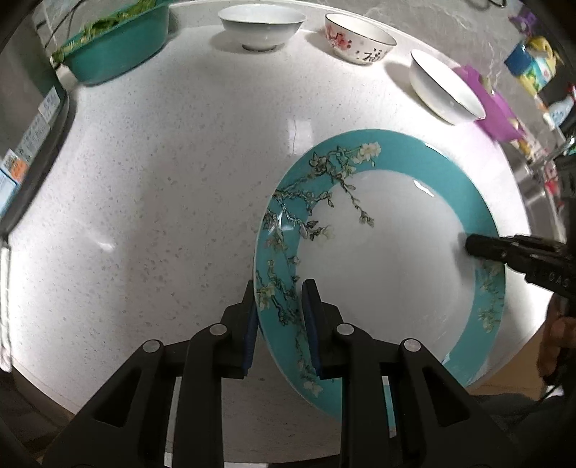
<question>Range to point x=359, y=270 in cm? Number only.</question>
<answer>13.5</answer>
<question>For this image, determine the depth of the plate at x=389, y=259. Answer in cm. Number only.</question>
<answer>14.1</answer>
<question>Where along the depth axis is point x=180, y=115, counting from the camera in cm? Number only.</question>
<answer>17.9</answer>
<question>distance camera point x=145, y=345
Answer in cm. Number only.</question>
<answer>6.2</answer>
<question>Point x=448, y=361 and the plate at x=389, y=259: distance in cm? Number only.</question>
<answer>10.2</answer>
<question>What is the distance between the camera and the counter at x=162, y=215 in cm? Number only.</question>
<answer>14.6</answer>
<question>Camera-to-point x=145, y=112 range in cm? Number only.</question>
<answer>17.7</answer>
